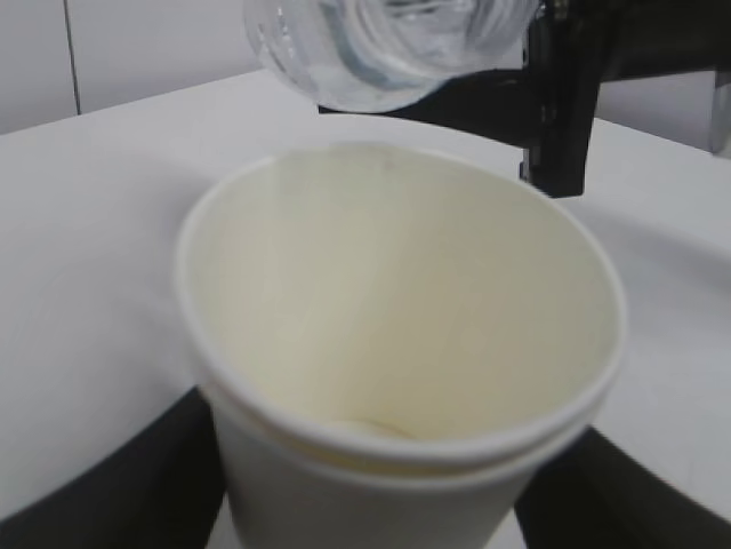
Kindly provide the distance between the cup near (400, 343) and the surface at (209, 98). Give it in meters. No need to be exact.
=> ~0.39 m
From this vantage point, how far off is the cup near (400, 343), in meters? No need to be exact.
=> ~0.14 m
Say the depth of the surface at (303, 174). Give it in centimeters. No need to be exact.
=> ~11 cm
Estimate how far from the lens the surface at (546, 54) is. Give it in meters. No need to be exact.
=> ~0.21 m
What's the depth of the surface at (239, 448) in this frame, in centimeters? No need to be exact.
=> ~8 cm
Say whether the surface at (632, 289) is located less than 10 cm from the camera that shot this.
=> no
